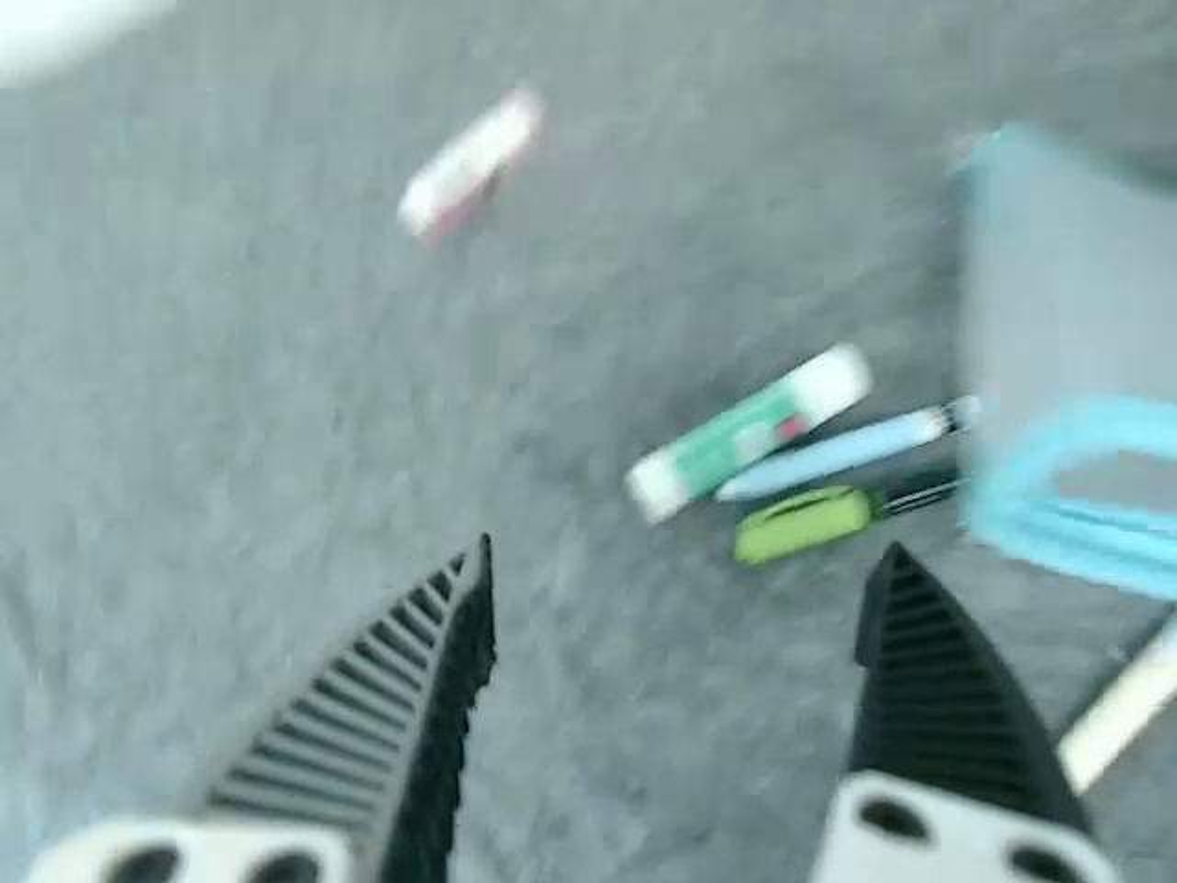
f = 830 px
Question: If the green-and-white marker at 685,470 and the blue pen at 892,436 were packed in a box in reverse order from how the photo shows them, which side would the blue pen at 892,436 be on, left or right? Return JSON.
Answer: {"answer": "left"}

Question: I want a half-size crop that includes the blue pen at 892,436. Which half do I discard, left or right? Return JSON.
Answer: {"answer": "left"}

